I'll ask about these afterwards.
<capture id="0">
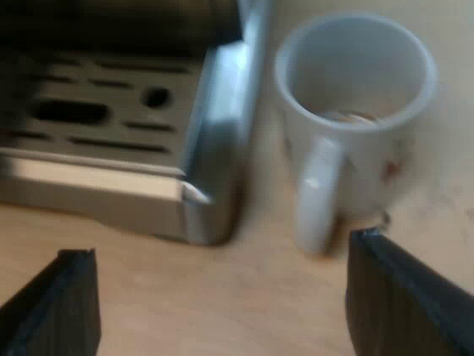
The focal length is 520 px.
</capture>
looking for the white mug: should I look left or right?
right
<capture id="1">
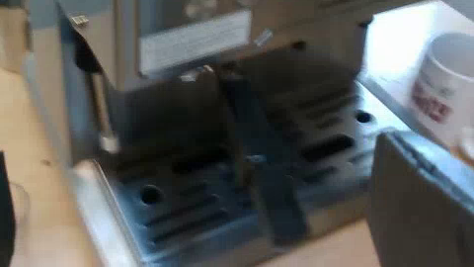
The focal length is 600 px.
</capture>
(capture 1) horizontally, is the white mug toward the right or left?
right
